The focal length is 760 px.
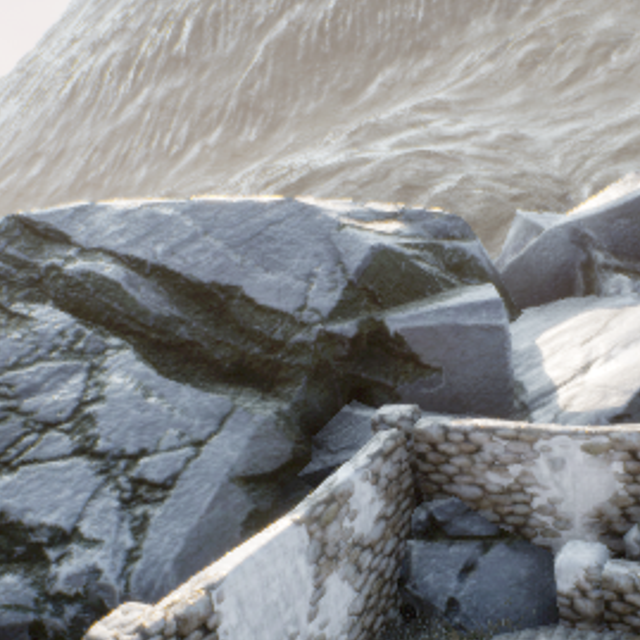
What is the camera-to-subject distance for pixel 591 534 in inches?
449

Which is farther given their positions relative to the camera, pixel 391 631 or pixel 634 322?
pixel 634 322

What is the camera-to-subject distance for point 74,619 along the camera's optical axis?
11526mm

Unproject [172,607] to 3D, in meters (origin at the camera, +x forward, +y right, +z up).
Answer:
(8.49, -1.59, -3.21)

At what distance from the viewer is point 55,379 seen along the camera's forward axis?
14.5 m

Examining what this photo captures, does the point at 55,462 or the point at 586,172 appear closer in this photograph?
the point at 55,462

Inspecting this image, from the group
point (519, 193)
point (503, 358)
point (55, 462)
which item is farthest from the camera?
point (519, 193)

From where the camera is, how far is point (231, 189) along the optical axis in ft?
220

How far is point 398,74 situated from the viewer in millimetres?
75160

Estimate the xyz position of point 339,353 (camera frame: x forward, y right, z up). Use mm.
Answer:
(14888, 446, -682)

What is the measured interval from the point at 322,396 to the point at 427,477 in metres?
2.98

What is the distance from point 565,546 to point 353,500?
341cm

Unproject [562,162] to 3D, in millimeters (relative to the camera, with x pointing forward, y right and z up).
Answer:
(41773, 13649, 8664)

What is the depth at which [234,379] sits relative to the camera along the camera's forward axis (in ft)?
50.5

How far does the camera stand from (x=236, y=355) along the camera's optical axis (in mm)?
15506

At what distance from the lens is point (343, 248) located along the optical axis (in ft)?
54.4

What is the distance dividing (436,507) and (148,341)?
22.4 ft

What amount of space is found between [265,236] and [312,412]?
14.3 feet

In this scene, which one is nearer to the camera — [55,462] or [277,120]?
[55,462]

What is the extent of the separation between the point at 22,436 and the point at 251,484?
398 centimetres

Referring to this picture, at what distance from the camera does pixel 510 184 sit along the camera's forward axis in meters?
37.9

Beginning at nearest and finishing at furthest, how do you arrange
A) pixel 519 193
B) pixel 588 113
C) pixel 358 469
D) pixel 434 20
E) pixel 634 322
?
pixel 358 469
pixel 634 322
pixel 519 193
pixel 588 113
pixel 434 20

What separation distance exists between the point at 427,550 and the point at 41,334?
333 inches
